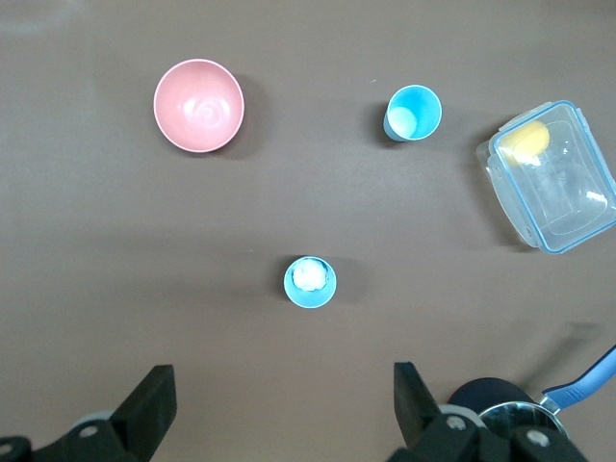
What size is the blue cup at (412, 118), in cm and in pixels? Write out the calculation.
True span ≈ 8.4 cm
Edges: (412, 85), (412, 140)
Span in pixels = 140 − 85 = 55 px
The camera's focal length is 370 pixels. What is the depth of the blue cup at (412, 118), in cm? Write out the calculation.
Depth = focal length × true span / span in pixels = 370 × 8.4 / 55 = 56.5 cm
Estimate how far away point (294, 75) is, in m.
0.591
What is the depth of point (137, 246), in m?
0.620
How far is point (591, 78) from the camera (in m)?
0.591
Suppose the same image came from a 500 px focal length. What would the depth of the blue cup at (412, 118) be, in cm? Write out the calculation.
Depth = focal length × true span / span in pixels = 500 × 8.4 / 55 = 76.4 cm
